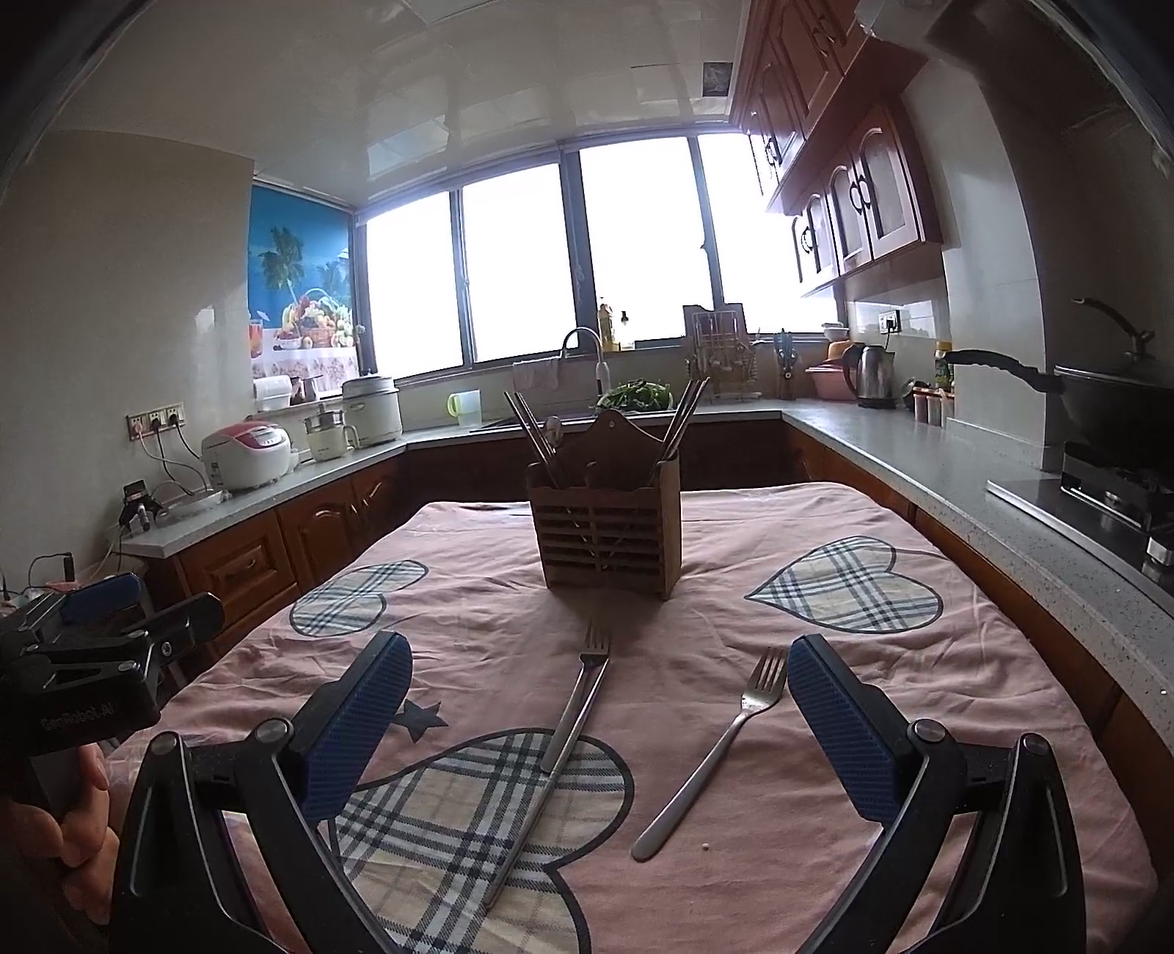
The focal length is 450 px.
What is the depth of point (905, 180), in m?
0.665
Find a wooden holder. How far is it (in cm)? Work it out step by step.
Location: (596, 538)
Opposite edges: (536, 534), (680, 527)
Size in pixels = sqrt((680 - 536)**2 + (534 - 527)**2) = 144 px
Actual size ~ 15.3 cm
Distance = focal length * actual size / size in pixels = 450 * 15.3 / 144 = 47.8 cm
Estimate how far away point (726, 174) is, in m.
1.810
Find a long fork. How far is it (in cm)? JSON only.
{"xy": [764, 690], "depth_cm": 29.0}
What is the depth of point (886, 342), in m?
1.485
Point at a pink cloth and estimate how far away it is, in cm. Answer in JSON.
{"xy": [772, 842], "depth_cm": 17.1}
